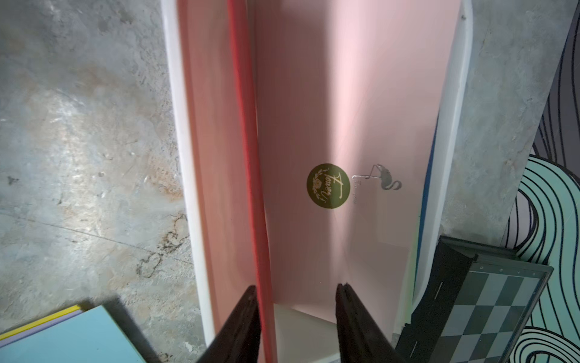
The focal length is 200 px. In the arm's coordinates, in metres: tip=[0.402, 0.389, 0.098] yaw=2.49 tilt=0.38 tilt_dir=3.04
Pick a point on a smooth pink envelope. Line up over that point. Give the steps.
Smooth pink envelope: at (329, 94)
Going straight down, the gripper lands at: (263, 211)
Offset right in the picture ≈ 0.035 m
Offset up in the picture ≈ 0.088 m
Picture right, in the arm's axes = (cos(yaw), sin(yaw)) = (cos(2.49), sin(2.49)) = (-0.795, 0.606)
Picture up, in the arm's axes = (-sin(yaw), cos(yaw)) = (-0.606, -0.795)
Move = offset right × picture right + offset up × picture up = 0.035 × (-0.795, 0.606) + 0.088 × (-0.606, -0.795) = (-0.081, -0.049) m
New position = tip + move = (0.402, 0.389) + (-0.081, -0.049) = (0.321, 0.340) m
Length of the move = √((-0.081)² + (-0.049)²) = 0.095 m
Lined up already (within 0.02 m)? 0.095 ≥ 0.02, so no
